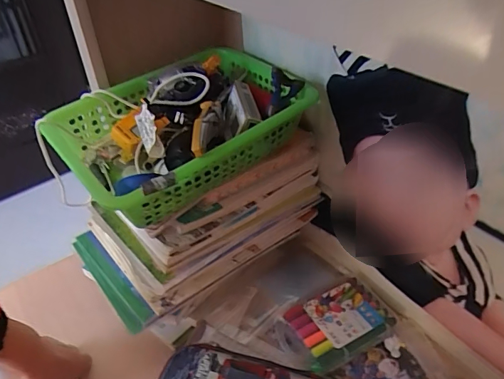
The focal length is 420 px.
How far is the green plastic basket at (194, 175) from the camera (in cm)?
54.1
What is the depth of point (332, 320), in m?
0.576
